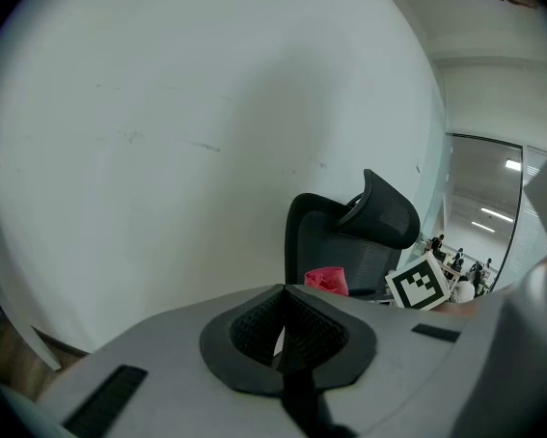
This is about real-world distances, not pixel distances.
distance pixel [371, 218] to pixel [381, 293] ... 21.6 cm
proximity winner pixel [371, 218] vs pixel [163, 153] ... pixel [163, 153]
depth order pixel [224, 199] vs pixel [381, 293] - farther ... pixel [224, 199]
